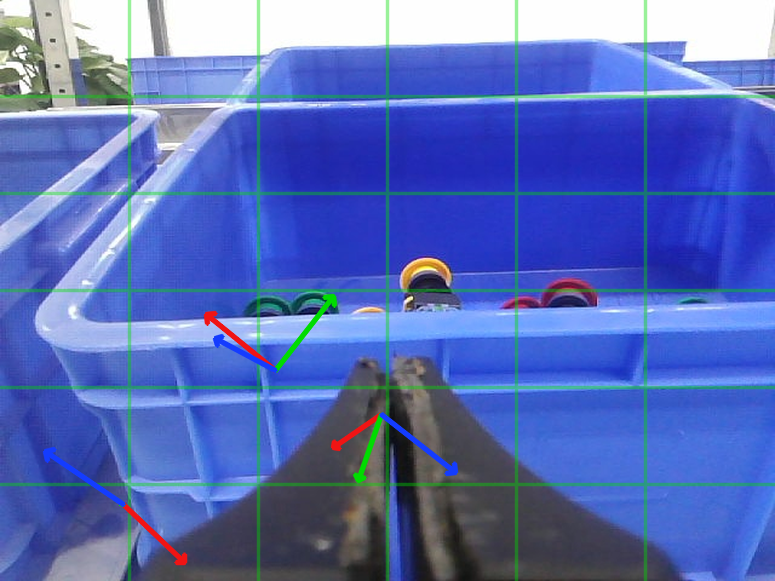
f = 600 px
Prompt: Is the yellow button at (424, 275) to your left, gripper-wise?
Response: no

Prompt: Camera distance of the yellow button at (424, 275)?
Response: about 0.431 m

